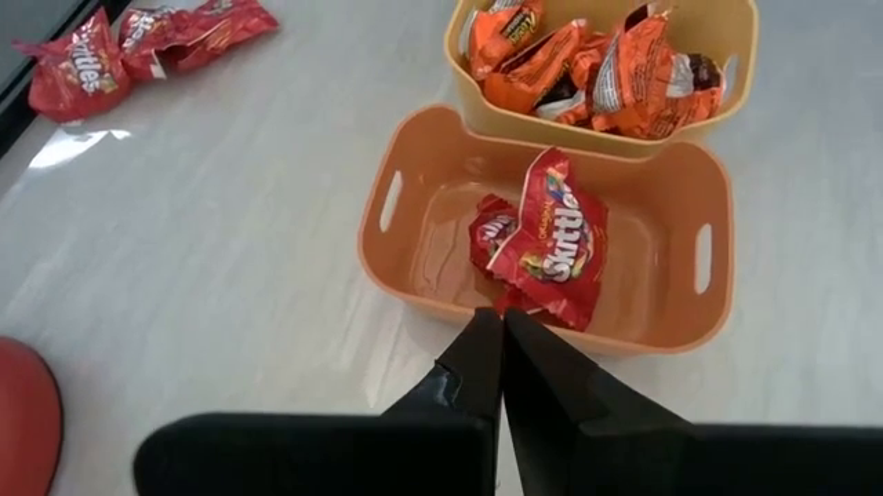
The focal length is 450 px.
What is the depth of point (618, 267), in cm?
24.0
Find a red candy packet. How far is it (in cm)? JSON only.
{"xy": [228, 21], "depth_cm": 33.0}
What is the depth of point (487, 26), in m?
0.255
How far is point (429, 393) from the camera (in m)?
0.065
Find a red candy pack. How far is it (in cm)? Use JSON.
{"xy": [549, 256], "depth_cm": 20.7}
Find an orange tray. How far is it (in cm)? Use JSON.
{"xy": [449, 166], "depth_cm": 25.1}
